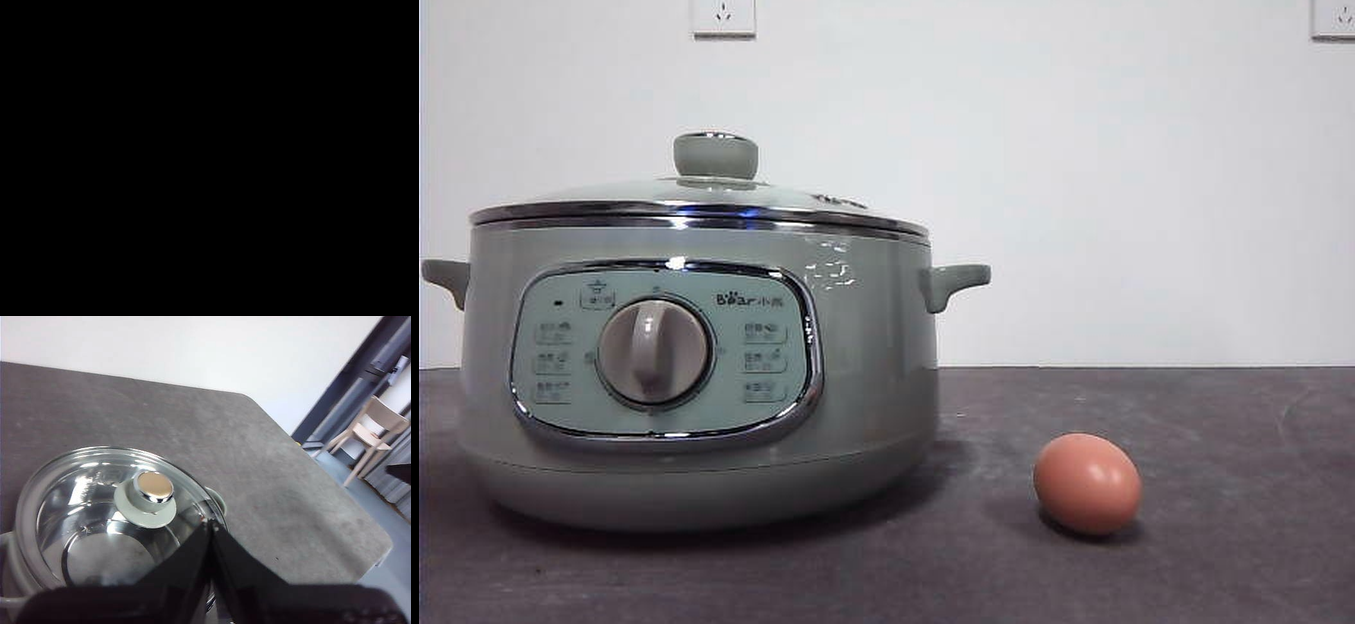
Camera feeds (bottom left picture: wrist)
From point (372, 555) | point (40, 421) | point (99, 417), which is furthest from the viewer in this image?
point (372, 555)

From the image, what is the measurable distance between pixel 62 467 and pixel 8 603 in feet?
0.506

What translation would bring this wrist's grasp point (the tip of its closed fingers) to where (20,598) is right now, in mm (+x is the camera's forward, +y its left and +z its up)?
(111, 159, -81)

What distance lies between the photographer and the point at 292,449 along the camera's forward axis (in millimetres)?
1027

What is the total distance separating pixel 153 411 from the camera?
78.5cm

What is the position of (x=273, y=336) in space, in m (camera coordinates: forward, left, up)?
(1.082, -0.232, 0.495)

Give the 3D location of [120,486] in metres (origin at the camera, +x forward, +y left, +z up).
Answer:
(0.321, 0.098, -0.017)

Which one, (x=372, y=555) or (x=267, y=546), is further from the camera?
(x=372, y=555)

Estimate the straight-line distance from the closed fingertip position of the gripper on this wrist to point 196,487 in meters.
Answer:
0.296

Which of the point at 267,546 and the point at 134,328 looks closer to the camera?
the point at 267,546

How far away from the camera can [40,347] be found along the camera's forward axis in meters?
0.678

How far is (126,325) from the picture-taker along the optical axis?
2.478ft

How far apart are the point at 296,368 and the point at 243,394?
0.302m

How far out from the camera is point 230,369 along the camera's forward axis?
1083mm

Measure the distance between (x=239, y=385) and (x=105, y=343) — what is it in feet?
1.882

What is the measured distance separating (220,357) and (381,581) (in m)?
1.923

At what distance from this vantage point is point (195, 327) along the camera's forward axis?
873mm

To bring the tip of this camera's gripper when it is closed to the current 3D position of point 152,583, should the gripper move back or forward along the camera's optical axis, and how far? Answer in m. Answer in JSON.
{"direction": "back", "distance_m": 0.055}

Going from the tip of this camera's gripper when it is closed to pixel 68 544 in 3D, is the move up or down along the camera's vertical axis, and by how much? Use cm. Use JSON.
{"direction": "down", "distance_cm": 6.9}

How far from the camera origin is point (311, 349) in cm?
126.4

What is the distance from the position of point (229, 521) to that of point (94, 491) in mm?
303

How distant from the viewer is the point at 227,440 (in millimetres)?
860

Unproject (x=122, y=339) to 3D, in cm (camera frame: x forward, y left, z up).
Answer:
(77.4, 23.2, 34.9)

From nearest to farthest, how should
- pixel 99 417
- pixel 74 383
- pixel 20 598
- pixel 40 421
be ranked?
pixel 20 598
pixel 40 421
pixel 99 417
pixel 74 383

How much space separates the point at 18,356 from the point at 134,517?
1.976ft

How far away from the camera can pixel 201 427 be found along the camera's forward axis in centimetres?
84.5

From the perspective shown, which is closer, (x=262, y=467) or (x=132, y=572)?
(x=132, y=572)
